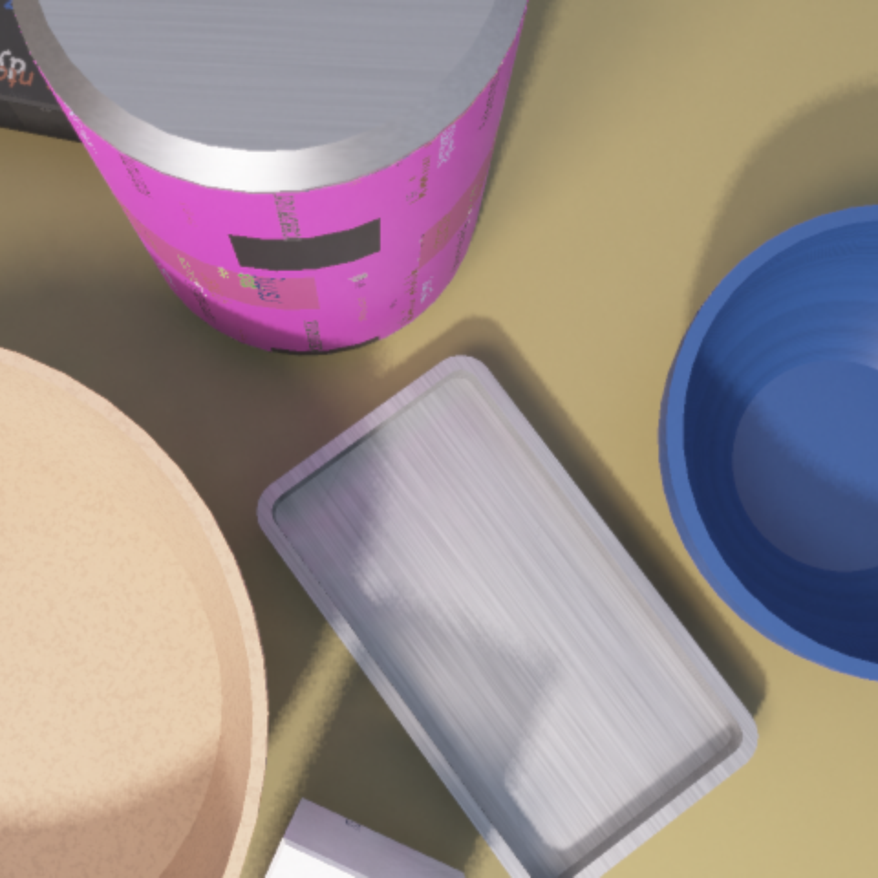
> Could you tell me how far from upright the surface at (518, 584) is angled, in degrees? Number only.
90
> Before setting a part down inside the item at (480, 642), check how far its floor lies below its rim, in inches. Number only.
0.3
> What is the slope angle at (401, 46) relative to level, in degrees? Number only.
0
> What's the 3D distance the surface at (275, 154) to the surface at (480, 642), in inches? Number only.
5.1
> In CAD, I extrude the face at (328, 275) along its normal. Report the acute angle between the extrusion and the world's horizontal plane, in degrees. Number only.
0
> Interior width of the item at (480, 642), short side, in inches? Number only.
2.0
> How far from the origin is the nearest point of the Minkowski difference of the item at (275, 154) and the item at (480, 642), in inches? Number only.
0.5
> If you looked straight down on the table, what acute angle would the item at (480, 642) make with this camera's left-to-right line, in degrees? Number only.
53
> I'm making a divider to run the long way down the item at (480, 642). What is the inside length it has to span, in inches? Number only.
3.7
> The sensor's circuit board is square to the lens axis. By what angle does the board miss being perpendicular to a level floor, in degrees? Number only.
81
